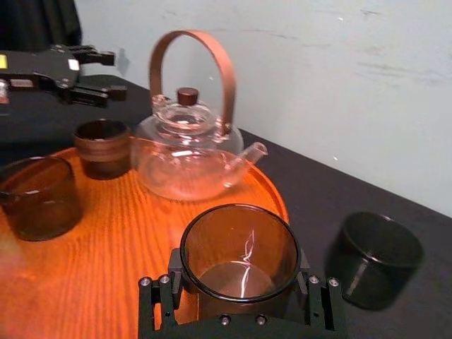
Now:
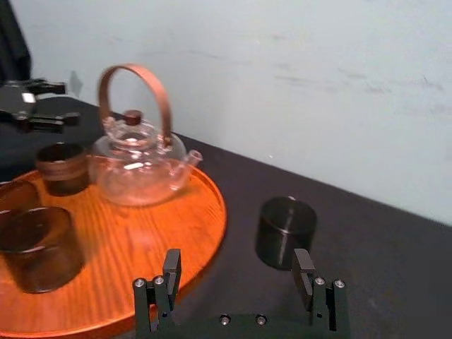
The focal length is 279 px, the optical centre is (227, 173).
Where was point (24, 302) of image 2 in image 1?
[43, 306]
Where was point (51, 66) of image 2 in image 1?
[101, 42]
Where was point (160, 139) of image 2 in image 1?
[219, 124]
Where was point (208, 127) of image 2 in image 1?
[263, 118]
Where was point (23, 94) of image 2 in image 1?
[69, 61]
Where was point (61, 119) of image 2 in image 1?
[105, 91]
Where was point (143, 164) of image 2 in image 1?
[192, 153]
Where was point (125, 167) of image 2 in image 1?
[172, 154]
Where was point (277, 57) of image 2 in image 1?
[364, 39]
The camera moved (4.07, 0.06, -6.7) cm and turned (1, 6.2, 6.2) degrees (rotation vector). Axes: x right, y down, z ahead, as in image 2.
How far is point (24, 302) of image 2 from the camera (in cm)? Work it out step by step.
Match in image 1: (43, 306)
Lens distortion: small
Without the rotation = (43, 306) rotated by (-1, -6.2, -6.2) degrees = (12, 346)
Parallax in y = 346 - 302 = 44 px
Pixels from centre = 346 - 173 = 173 px
Depth = (focal length · move down - pixels from centre · move ahead) / parallax = (279 · 0.06 - 173 · (-6.7)) / 44 = (16.74 - (-1159.1)) / 44 = 1175.84 / 44 = 26.7 cm
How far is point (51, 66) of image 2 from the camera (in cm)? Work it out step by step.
Match in image 1: (101, 42)
Lens distortion: small
Without the rotation = (101, 42) rotated by (-1, -6.2, -6.2) degrees = (50, 57)
Parallax in y = 57 - 66 = -9 px, too small to triangulate
Estimated depth ≈ 86.6 cm
